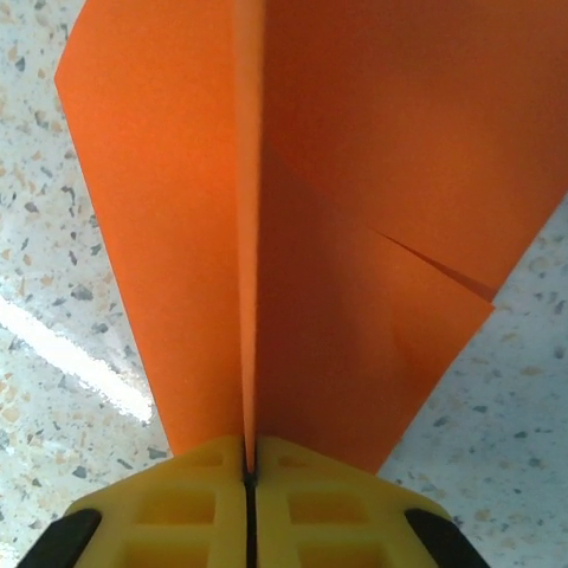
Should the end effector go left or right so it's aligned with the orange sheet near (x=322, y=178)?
right

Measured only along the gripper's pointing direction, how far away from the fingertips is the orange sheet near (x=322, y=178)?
2.2 centimeters

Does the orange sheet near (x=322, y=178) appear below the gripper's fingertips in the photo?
no

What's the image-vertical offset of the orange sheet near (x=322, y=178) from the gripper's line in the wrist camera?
up: 5.2 centimeters

